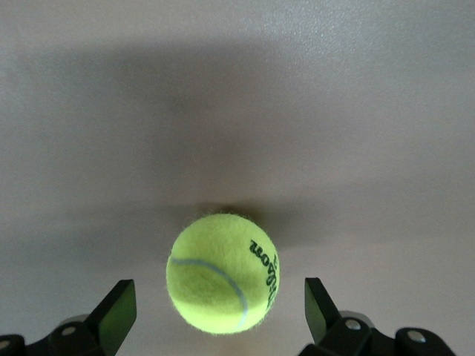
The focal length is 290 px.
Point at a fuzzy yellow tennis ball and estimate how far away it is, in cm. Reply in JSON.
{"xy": [223, 261], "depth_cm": 15.0}
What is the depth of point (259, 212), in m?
0.19
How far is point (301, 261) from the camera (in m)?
0.21
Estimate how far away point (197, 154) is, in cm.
17.9
